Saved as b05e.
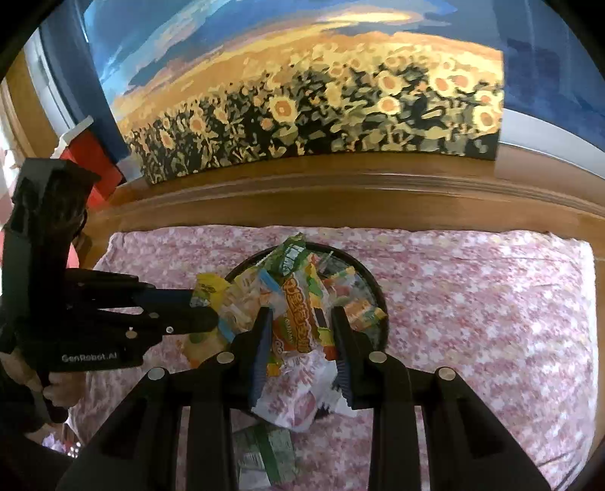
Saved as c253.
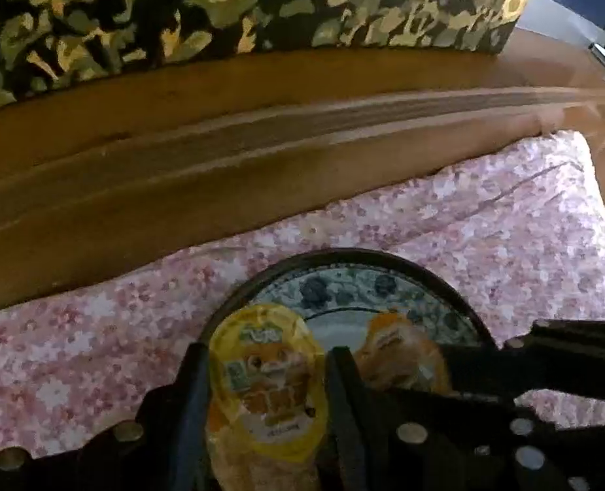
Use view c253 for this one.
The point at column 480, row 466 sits 0.07 meters from the camera.
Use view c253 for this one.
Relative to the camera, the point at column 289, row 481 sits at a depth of 0.13 meters.
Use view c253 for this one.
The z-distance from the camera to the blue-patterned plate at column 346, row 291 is 0.20 meters.
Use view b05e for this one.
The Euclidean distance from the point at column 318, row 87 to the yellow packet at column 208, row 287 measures 0.20 meters.
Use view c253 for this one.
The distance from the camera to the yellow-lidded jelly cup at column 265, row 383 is 0.12 meters.
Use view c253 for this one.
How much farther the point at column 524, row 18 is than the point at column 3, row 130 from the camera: 0.22 meters.
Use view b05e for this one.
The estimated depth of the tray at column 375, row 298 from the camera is 0.19 meters.
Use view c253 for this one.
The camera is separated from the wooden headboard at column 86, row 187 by 0.11 meters.
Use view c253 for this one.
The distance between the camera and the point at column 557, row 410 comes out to 0.21 meters.
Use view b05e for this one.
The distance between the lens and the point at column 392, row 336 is 0.18 meters.
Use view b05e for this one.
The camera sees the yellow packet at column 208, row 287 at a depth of 0.16 meters.
